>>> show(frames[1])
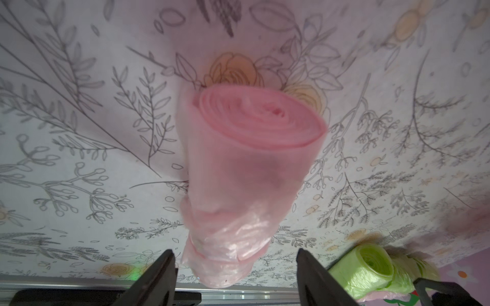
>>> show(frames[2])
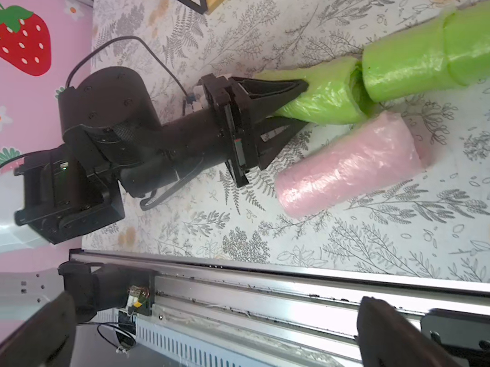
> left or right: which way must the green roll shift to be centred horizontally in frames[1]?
left
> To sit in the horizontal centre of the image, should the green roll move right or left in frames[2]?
left
